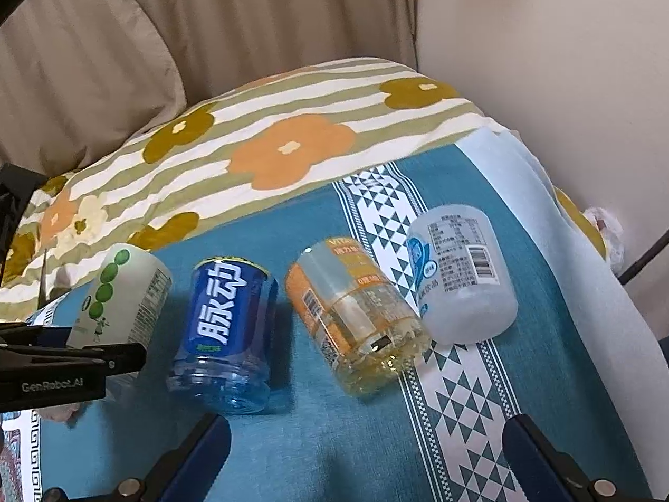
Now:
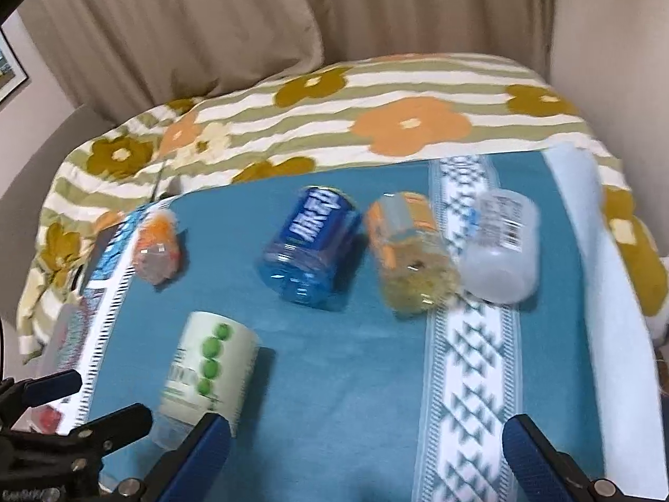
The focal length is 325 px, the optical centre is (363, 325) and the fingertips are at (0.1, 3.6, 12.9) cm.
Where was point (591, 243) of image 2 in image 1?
[551, 235]
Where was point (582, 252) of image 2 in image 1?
[540, 246]
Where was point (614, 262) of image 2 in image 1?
[590, 252]
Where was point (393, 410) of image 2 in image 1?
out of view
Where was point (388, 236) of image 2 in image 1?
[328, 309]
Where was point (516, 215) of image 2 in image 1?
[477, 235]
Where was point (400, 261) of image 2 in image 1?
[357, 341]
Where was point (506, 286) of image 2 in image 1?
[486, 326]
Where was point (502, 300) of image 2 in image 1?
[479, 340]
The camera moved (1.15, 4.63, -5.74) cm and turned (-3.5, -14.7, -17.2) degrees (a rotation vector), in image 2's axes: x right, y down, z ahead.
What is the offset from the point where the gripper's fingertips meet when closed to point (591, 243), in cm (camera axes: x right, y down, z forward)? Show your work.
Match in image 1: (551, 235)
Lens distortion: too large to triangulate
Depth: about 21.4 cm
Right of the camera: about 18.8 cm
Down from the camera: about -6.8 cm
From the fingertips = (right, down, depth) - fingertips = (18.8, -6.8, 21.4) - (0.1, 3.6, 12.9) = (18.7, -10.4, 8.5) cm
Between the fingers? no
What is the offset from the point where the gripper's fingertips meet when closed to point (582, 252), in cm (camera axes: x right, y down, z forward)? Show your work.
Match in image 1: (540, 246)
Lens distortion: too large to triangulate
Depth: about 23.8 cm
Right of the camera: about 19.6 cm
Down from the camera: about -6.6 cm
From the fingertips = (right, down, depth) - fingertips = (19.6, -6.6, 23.8) - (0.1, 3.6, 12.9) = (19.5, -10.2, 10.9) cm
Between the fingers? no
